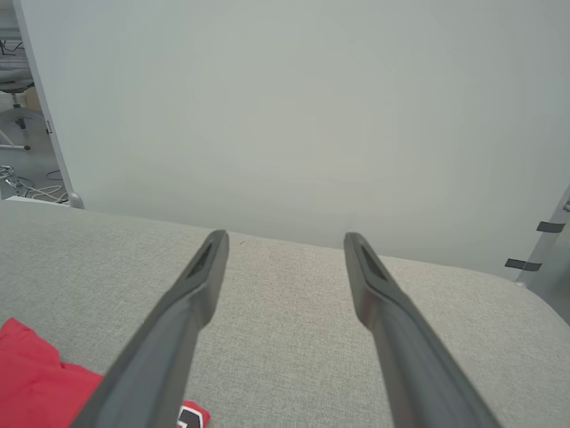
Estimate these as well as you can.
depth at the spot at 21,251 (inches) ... 15.6
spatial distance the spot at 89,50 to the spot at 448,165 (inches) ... 31.5
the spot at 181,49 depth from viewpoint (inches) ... 22.6
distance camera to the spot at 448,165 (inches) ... 21.7
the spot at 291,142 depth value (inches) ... 23.9
